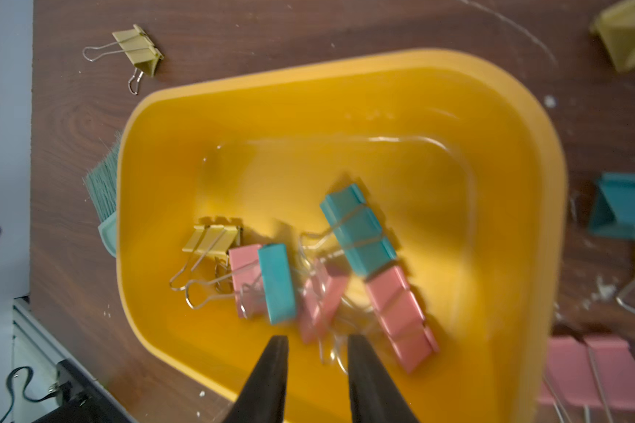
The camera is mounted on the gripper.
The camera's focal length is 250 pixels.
Measuring distance in pixels from the image's bottom edge, which of the pink clip @ column 321, row 302 or the teal clip @ column 357, row 227 is farther?
A. the teal clip B. the pink clip
A

Picture a shutter sliding down over the image from the top. Which gets covered first: the pink clip @ column 321, row 302 or the teal clip @ column 357, row 227?
A. the pink clip B. the teal clip
B

